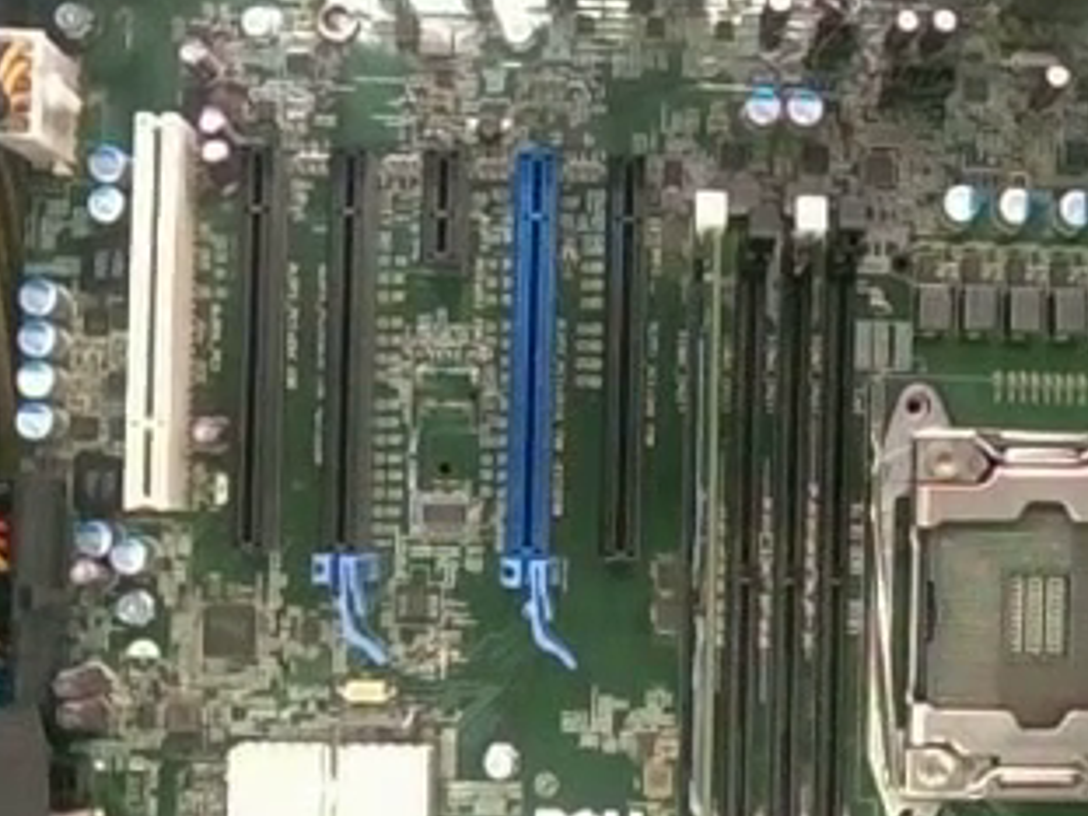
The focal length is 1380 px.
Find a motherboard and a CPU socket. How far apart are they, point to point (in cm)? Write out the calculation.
Motherboard: pixel (739, 478), depth ≈ 31.5 cm
CPU socket: pixel (1044, 670), depth ≈ 31.6 cm
Gap across the image ≈ 8.3 cm
Depth gap = 31.6 − 31.5 = 0.1 cm
Distance = √(gap across the image² + depth gap²) = √(8.3² + 0.1²) = 8.3 cm
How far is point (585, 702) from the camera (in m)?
0.32
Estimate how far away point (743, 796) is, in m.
0.31
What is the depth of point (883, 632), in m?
0.32
